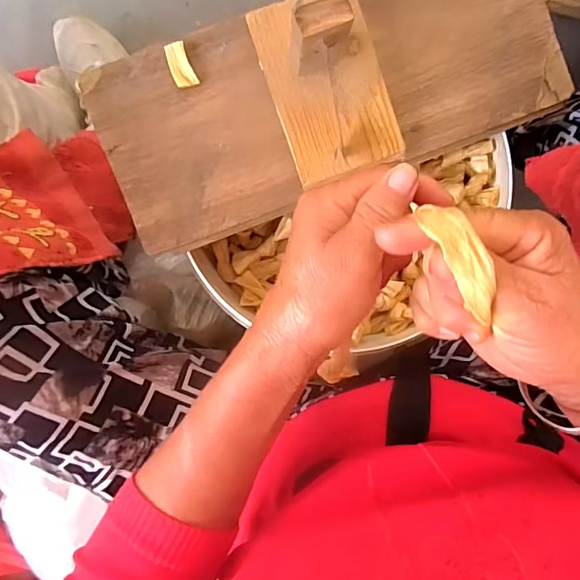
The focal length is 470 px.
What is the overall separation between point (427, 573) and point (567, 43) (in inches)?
31.57

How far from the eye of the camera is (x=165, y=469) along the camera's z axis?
272 millimetres

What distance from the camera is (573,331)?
18.9 cm

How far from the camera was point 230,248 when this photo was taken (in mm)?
469

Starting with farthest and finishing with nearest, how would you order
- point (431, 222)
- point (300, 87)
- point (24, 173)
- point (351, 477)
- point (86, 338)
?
1. point (24, 173)
2. point (86, 338)
3. point (300, 87)
4. point (351, 477)
5. point (431, 222)

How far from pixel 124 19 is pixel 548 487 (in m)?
0.79

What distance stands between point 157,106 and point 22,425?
0.27 m

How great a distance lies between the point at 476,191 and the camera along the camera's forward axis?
42.7 centimetres

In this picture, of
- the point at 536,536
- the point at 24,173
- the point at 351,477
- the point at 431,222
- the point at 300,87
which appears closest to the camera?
the point at 431,222

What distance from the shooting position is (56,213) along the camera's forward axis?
0.47 m

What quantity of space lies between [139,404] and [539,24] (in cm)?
46.9

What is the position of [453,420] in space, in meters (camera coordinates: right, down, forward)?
(0.129, 0.102, 0.358)

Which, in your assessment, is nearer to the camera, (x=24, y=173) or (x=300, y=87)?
(x=300, y=87)

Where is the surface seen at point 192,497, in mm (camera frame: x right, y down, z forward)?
(-51, 112, 266)

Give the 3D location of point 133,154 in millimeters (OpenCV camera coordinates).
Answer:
(-128, -114, 403)

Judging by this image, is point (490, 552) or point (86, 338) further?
point (86, 338)

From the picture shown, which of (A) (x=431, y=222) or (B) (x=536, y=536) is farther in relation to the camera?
(B) (x=536, y=536)

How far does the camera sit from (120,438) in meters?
0.41

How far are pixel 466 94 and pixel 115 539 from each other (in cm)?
40.4

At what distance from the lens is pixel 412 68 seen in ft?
1.25

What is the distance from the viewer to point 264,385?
25.1cm

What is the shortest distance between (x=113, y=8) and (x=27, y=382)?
0.60 m

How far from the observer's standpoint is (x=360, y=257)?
8.92 inches
